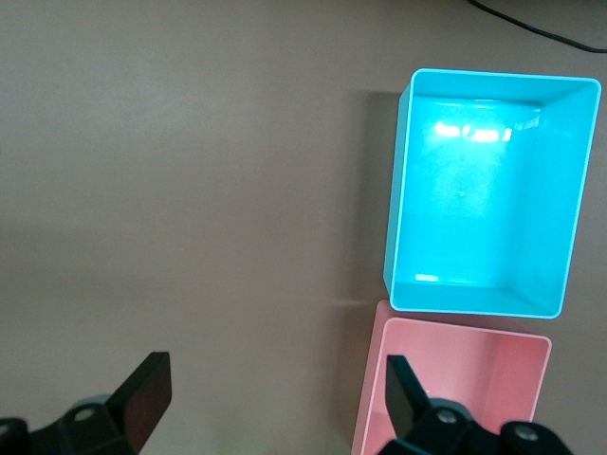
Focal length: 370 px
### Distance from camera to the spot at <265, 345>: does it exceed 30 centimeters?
yes

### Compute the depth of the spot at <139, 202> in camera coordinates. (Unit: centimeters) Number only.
54.7

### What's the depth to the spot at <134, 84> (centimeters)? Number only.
51.7

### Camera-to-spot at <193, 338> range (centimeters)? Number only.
58.7

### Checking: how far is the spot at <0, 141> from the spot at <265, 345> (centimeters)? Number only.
49.9

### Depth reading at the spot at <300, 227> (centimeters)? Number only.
55.1

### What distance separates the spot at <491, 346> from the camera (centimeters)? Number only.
58.9

